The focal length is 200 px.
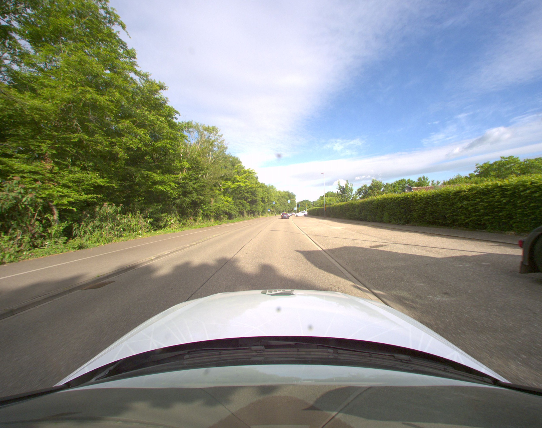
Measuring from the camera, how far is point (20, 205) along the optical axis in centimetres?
793

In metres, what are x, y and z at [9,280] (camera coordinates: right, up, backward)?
(-7.21, -1.81, -5.51)

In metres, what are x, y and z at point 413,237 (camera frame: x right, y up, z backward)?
(6.21, -1.09, -9.09)

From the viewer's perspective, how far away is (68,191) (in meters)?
9.68

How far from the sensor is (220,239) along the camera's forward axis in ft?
46.4

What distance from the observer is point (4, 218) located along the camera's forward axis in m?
7.94

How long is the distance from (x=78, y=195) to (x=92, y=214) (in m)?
1.59

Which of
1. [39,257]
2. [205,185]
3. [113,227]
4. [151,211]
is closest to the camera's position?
[39,257]

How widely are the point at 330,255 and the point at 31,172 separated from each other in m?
12.4

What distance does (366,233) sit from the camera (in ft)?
38.2

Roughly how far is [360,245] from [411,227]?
21.2 feet

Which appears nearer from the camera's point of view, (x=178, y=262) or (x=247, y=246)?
(x=178, y=262)

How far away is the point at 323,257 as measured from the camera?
22.9ft

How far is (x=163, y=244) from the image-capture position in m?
11.5

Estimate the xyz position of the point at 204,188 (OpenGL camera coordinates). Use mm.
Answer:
(-7809, 2675, -22607)

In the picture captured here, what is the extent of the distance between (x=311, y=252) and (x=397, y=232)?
248 inches

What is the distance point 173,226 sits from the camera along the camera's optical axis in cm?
1958

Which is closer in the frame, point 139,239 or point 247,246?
point 247,246

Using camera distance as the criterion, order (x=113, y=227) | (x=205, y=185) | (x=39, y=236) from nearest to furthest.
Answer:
(x=39, y=236) < (x=113, y=227) < (x=205, y=185)

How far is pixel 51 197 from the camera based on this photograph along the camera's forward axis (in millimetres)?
8936

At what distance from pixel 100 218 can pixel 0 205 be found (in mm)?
4551

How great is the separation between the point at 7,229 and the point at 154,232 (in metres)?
8.95

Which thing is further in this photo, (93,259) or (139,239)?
(139,239)
